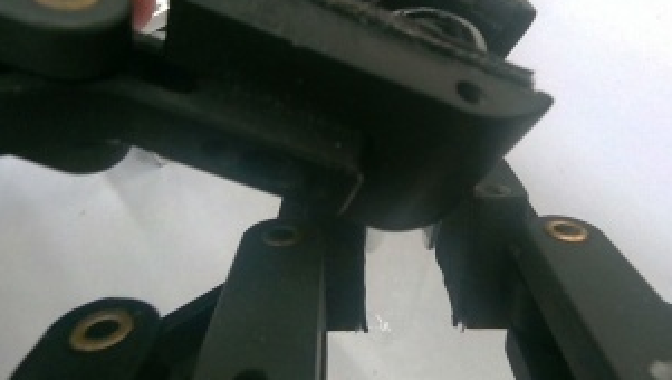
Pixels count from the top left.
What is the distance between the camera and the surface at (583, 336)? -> 6 cm.
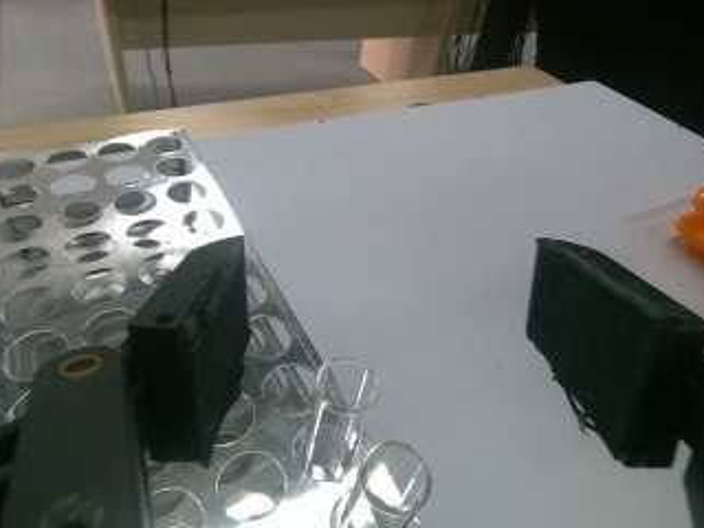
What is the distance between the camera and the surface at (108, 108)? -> 178 cm.
